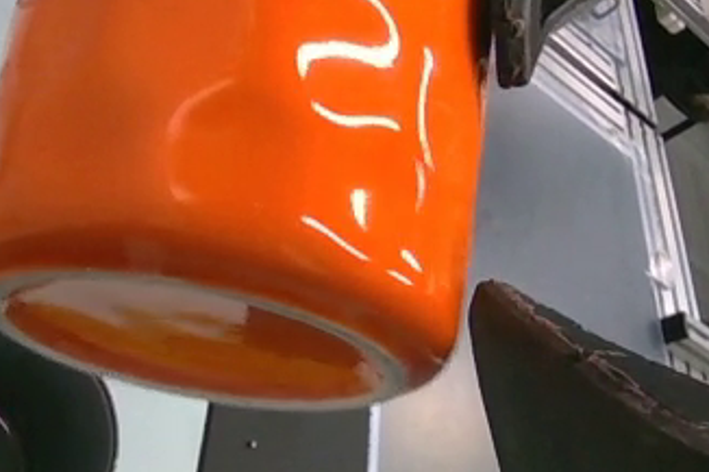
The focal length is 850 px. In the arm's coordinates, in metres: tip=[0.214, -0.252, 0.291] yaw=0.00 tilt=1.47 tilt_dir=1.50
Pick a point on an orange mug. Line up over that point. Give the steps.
Orange mug: pixel (216, 199)
Spot straight below the gripper: (221, 305)
Gap right in the image ≈ -0.027 m
Gap up in the image ≈ -0.008 m (measured parallel to the ground, though from here the point appears above the landing spot)
Image right, in the arm's axes = (cos(yaw), sin(yaw)) = (cos(0.00), sin(0.00)) = (1.000, 0.000)
Image up, in the arm's axes = (-sin(yaw), cos(yaw)) = (0.000, 1.000)
Move = gap right * image right + gap up * image up = -0.027 * (1.000, 0.000) + (-0.008) * (0.000, 1.000) = (-0.027, -0.008) m
Goal = tip + move = (0.214, -0.252) + (-0.027, -0.008) = (0.187, -0.260) m
Distance to move = sqrt((-0.027)^2 + (-0.008)^2) = 0.028 m
Lined up before moving (within 0.02 m)? 0.028 >= 0.02, so no
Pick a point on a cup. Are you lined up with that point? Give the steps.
Cup: pixel (33, 460)
Spot straight below the gripper: (221, 305)
Gap right in the image ≈ 0.072 m (measured parallel to the ground, though from here the point appears left of the landing spot)
Gap up in the image ≈ 0.045 m (measured parallel to the ground, though from here the point appears below the landing spot)
Image right, in the arm's axes = (cos(yaw), sin(yaw)) = (cos(0.00), sin(0.00)) = (1.000, 0.000)
Image up, in the arm's axes = (-sin(yaw), cos(yaw)) = (0.000, 1.000)
Move = gap right * image right + gap up * image up = 0.072 * (1.000, 0.000) + 0.045 * (0.000, 1.000) = (0.072, 0.045) m
Goal = tip + move = (0.214, -0.252) + (0.072, 0.045) = (0.286, -0.207) m
Distance to move = sqrt(0.072^2 + 0.045^2) = 0.085 m
Lined up (within 0.02 m)? 0.085 >= 0.02, so no
